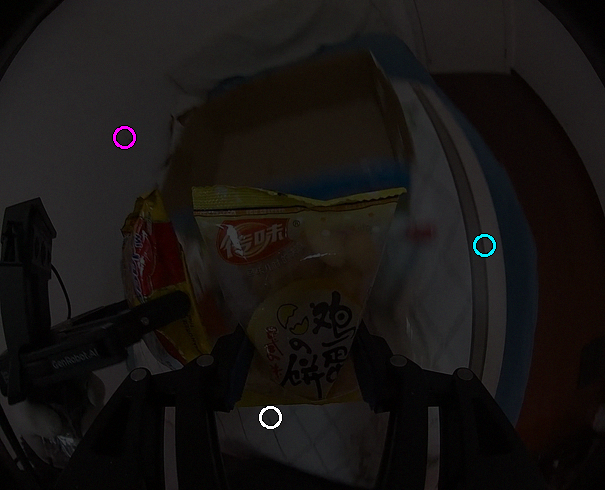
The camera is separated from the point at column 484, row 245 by 20 centimetres.
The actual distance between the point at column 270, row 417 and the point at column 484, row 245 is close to 36 centimetres.
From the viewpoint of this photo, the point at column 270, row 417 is 28 centimetres away.
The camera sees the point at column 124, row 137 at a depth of 93 centimetres.
